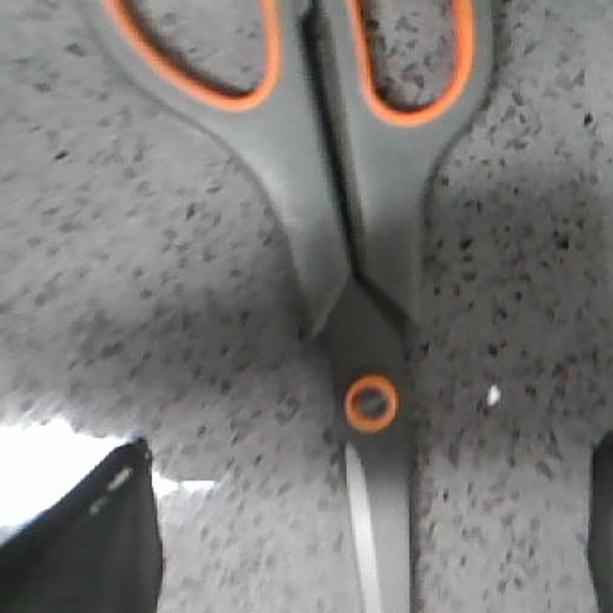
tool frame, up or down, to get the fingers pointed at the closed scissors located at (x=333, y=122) It's up in the gripper's frame.
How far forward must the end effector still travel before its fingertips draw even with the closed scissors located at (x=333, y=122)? About 76 millimeters, forward only.
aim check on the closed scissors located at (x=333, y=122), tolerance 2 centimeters No.
